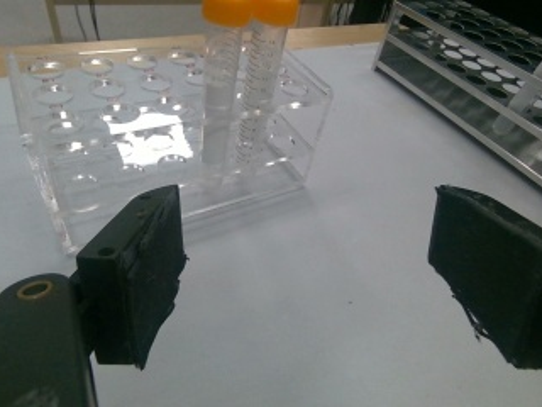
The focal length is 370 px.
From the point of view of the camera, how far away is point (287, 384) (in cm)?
16.3

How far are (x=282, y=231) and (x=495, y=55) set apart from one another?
23.5cm

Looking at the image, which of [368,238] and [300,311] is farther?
[368,238]

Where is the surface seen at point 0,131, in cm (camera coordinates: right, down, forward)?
(-18.5, -4.9, 24.9)

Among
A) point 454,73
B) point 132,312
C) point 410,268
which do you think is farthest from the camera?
point 454,73

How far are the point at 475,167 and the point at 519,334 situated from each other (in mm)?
276

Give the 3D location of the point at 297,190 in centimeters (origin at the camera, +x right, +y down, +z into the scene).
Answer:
(1.8, -0.9, 25.5)

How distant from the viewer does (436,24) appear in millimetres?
335

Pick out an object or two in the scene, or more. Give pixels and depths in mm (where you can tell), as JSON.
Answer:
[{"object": "metal rack", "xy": [503, 94], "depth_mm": 317}, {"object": "clear rack", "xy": [165, 128]}]

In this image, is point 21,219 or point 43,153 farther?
point 21,219

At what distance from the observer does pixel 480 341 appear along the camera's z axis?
0.636ft

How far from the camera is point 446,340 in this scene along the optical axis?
19.1 cm

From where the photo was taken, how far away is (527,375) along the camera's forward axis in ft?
0.605

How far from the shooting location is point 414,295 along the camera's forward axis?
0.208m

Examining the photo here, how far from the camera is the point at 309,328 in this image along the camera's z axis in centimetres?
18.4

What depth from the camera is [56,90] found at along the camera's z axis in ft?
0.565

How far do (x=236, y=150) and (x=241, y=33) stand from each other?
0.068m

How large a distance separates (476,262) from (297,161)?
0.606ft
